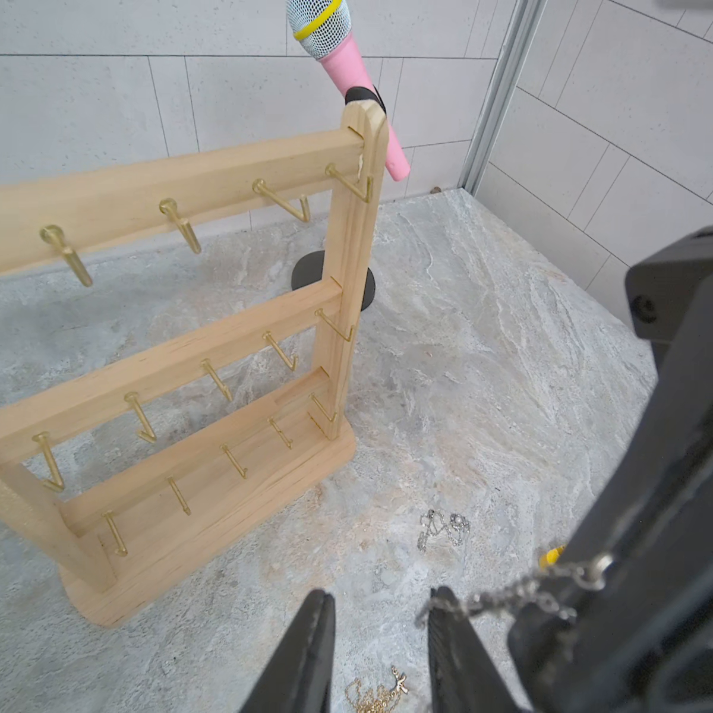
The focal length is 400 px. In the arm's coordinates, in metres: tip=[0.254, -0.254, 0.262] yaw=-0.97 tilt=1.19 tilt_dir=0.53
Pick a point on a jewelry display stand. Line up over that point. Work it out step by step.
Jewelry display stand: pixel (159, 196)
Spot straight below the gripper: (317, 695)
Gap right in the picture ≈ -0.091 m
Gap up in the picture ≈ 0.123 m
Picture right, in the arm's axes = (cos(yaw), sin(yaw)) = (cos(-0.97), sin(-0.97)) = (0.565, -0.825)
Picture up, in the arm's axes = (-sin(yaw), cos(yaw)) = (0.825, 0.565)
Move = gap right * picture right + gap up * picture up = -0.091 * (0.565, -0.825) + 0.123 * (0.825, 0.565) = (0.050, 0.145) m
Target = tip + move = (0.254, -0.254) + (0.050, 0.145) = (0.304, -0.109) m
Distance to move = sqrt(0.050^2 + 0.145^2) = 0.153 m
Already lined up (within 0.02 m)? 0.153 >= 0.02, so no
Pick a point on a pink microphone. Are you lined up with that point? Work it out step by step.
Pink microphone: pixel (330, 35)
Spot straight below the gripper: (317, 695)
Gap right in the picture ≈ -0.049 m (measured in the arm's xy plane; from this camera angle, the point appears right of the landing spot)
Gap up in the picture ≈ 0.387 m
Picture right, in the arm's axes = (cos(yaw), sin(yaw)) = (cos(-0.97), sin(-0.97)) = (0.565, -0.825)
Picture up, in the arm's axes = (-sin(yaw), cos(yaw)) = (0.825, 0.565)
Move = gap right * picture right + gap up * picture up = -0.049 * (0.565, -0.825) + 0.387 * (0.825, 0.565) = (0.292, 0.259) m
Target = tip + move = (0.254, -0.254) + (0.292, 0.259) = (0.546, 0.005) m
Distance to move = sqrt(0.292^2 + 0.259^2) = 0.390 m
Lined up (within 0.02 m)? 0.390 >= 0.02, so no
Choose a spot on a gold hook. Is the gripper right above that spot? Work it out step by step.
Gold hook: pixel (52, 233)
Spot straight below the gripper: (317, 695)
Gap right in the picture ≈ -0.116 m
Gap up in the picture ≈ 0.096 m
Picture right, in the arm's axes = (cos(yaw), sin(yaw)) = (cos(-0.97), sin(-0.97)) = (0.565, -0.825)
Picture up, in the arm's axes = (-sin(yaw), cos(yaw)) = (0.825, 0.565)
Move = gap right * picture right + gap up * picture up = -0.116 * (0.565, -0.825) + 0.096 * (0.825, 0.565) = (0.014, 0.150) m
Target = tip + move = (0.254, -0.254) + (0.014, 0.150) = (0.268, -0.104) m
Distance to move = sqrt(0.014^2 + 0.150^2) = 0.151 m
Lined up (within 0.02 m)? 0.151 >= 0.02, so no
